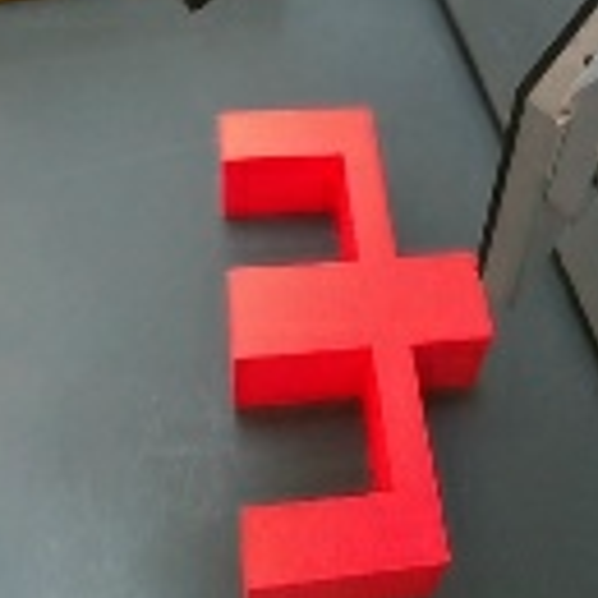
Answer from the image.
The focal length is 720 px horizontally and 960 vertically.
Query: What's the range from the camera to point [563, 494]?
Result: 283 mm.
Query: Using depth, how far is point [563, 494] from point [39, 34]?
Result: 301 mm.
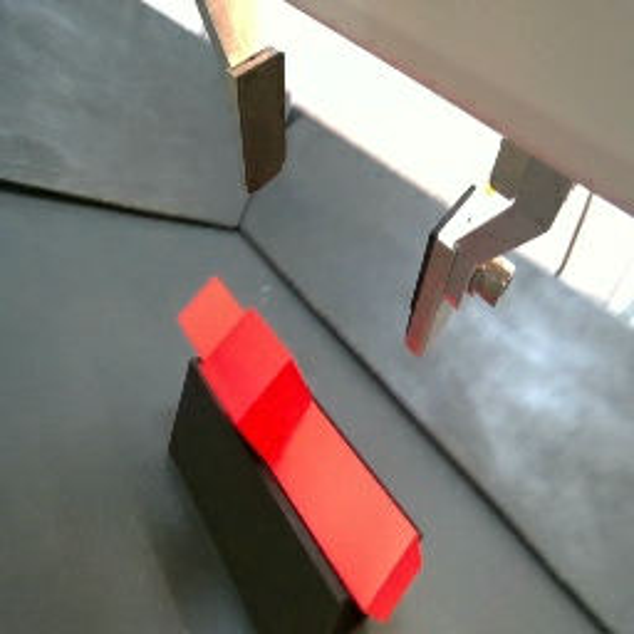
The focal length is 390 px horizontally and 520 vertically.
Query: What's the range from the camera to point [241, 48]?
Result: 134 mm.
Query: Using depth, how far is point [323, 78] from point [521, 486]?
Result: 688 mm.
